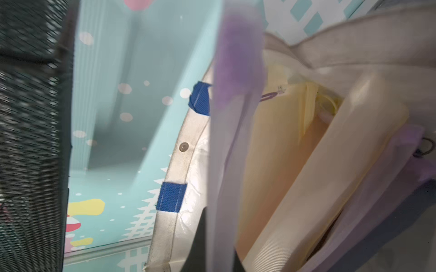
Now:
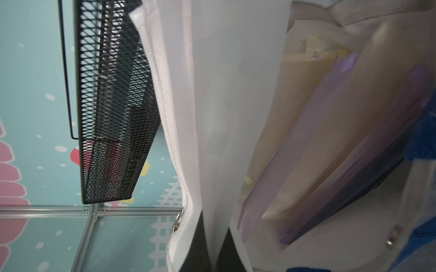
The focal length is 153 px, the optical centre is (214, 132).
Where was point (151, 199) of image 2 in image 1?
[115, 234]
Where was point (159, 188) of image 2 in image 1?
[123, 222]
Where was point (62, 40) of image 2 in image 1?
out of view
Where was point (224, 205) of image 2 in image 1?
moved
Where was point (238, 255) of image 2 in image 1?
on the gripper
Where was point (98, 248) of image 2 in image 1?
out of view
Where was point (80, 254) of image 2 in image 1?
out of view
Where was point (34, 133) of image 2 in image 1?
out of view
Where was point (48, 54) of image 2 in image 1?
out of view
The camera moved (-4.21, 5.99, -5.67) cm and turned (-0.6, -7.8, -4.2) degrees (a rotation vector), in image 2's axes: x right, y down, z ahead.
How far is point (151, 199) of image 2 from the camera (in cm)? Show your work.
Same point in image 1: (115, 234)
Lens distortion: small, but non-square pixels can throw off triangulation
Depth ≈ 76.9 cm
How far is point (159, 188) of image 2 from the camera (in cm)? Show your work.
Same point in image 1: (123, 222)
Lens distortion: small, but non-square pixels can throw off triangulation
Depth ≈ 70.6 cm
